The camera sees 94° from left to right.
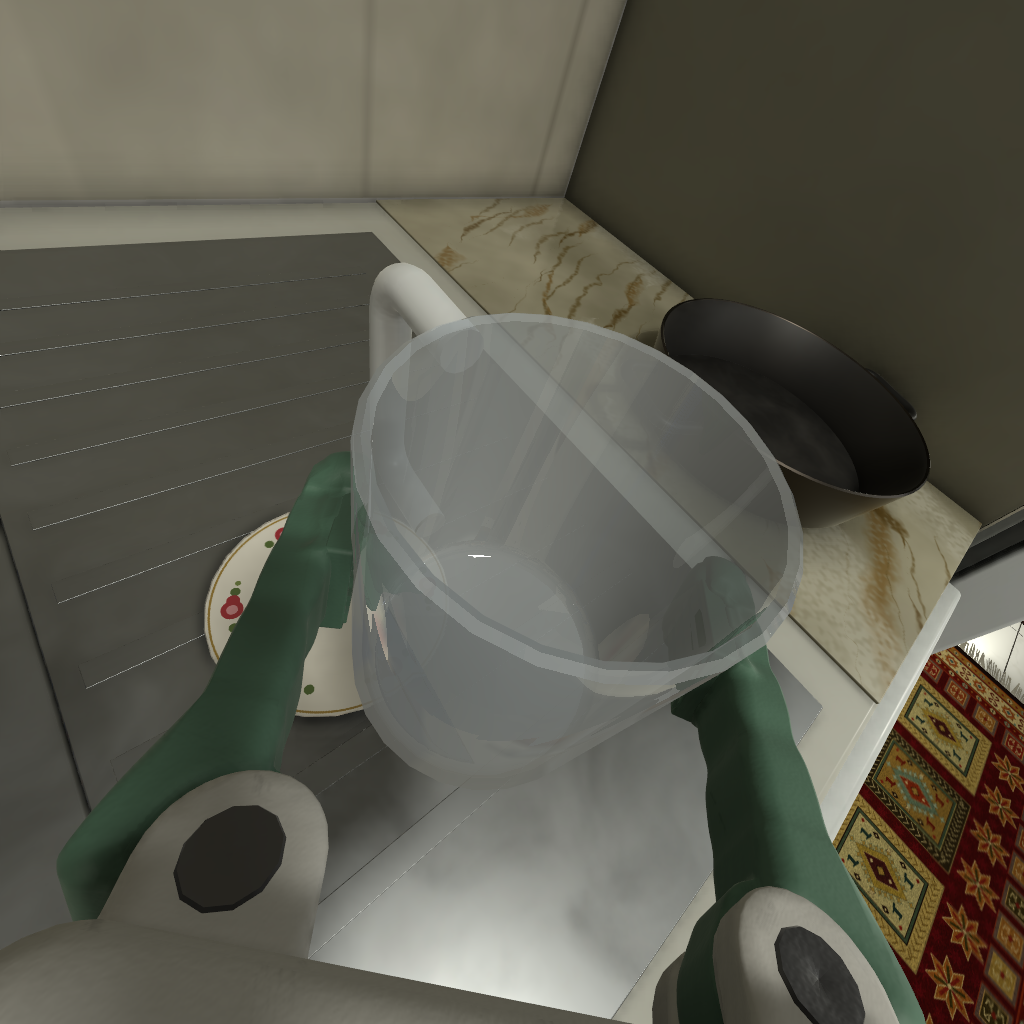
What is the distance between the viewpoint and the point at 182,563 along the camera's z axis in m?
0.238

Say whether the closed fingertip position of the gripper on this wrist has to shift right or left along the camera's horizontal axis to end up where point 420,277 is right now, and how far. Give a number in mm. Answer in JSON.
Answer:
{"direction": "left", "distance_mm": 27}

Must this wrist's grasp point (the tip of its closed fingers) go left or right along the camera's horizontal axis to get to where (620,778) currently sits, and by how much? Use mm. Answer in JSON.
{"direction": "right", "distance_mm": 49}

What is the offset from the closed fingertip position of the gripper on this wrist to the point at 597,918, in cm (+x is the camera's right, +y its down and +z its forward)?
(3.1, 16.1, 6.3)

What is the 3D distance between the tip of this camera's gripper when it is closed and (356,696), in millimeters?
132

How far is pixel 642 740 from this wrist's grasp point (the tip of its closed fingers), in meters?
0.170

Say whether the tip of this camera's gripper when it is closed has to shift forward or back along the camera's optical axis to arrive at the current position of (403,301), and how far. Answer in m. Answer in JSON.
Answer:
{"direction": "back", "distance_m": 0.022}

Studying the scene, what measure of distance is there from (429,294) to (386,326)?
2.5 cm

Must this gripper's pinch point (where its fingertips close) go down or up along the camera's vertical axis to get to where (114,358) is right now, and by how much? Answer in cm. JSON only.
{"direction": "up", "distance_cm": 10.9}

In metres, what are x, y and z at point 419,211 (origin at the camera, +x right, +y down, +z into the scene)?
(-0.106, -0.345, 0.541)

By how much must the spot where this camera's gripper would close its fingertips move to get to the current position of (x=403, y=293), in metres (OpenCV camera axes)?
(-0.031, -0.063, -0.022)

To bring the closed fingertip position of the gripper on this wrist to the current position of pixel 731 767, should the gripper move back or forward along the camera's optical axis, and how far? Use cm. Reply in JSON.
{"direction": "back", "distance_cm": 5.1}

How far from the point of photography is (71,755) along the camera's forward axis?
0.185 m

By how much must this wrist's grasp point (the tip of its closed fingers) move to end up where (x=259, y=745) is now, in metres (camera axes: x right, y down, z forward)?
(-0.037, 0.019, -0.076)

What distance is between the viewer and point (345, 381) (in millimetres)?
345

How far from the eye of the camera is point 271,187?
46.3 centimetres

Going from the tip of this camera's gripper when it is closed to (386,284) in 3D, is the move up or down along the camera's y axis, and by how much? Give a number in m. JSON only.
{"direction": "up", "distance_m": 0.067}

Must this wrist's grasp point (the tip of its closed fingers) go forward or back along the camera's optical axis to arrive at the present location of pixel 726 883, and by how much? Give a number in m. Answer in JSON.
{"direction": "back", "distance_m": 0.062}
